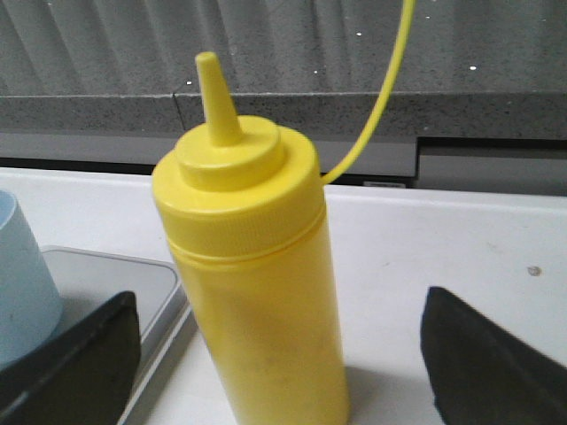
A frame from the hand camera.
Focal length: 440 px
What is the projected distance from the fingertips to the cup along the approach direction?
11.4 cm or so.

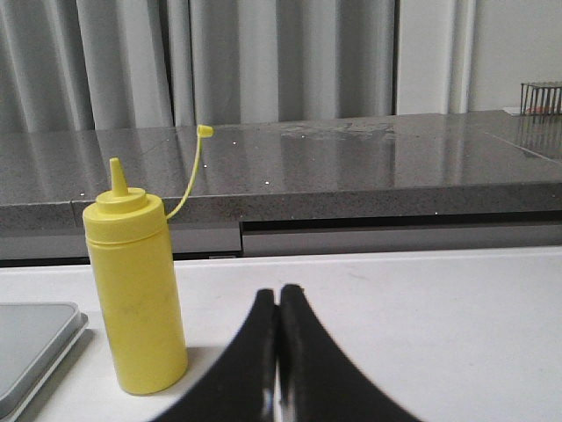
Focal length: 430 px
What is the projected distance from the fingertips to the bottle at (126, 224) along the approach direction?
20.0 cm or so.

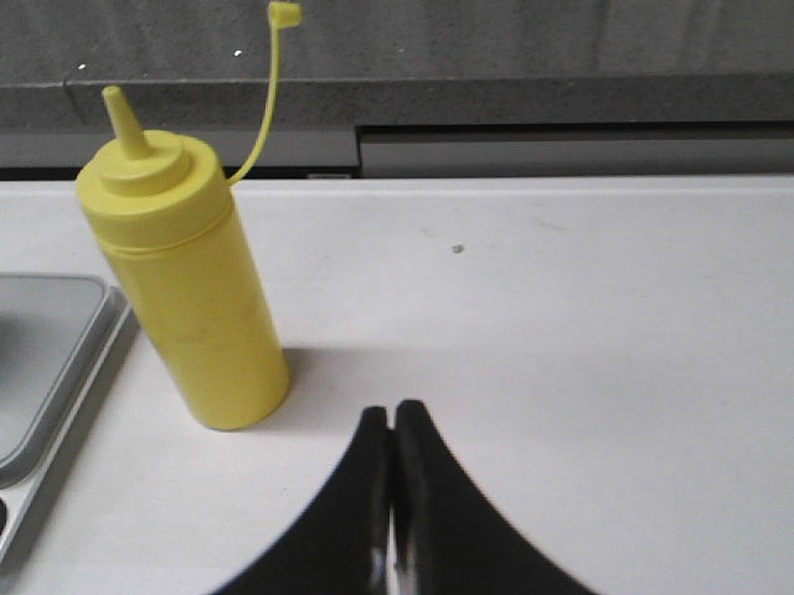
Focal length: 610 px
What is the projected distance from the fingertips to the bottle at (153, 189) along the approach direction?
14.9 cm or so.

